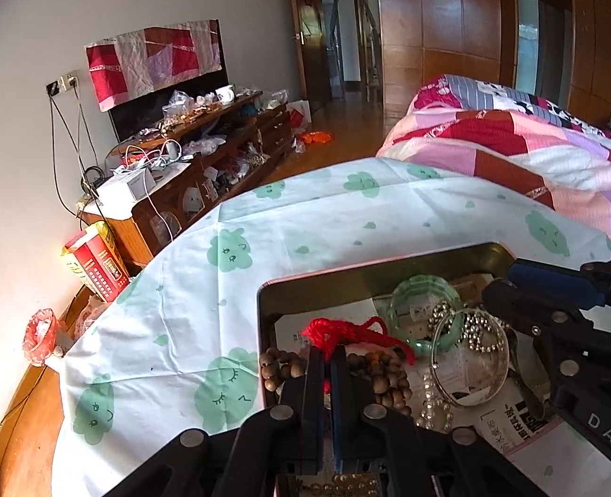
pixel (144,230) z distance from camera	995 mm
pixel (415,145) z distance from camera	612 mm
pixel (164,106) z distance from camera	1253 mm
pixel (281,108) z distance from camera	1813 mm
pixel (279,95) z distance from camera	1704 mm
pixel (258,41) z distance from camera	1961 mm
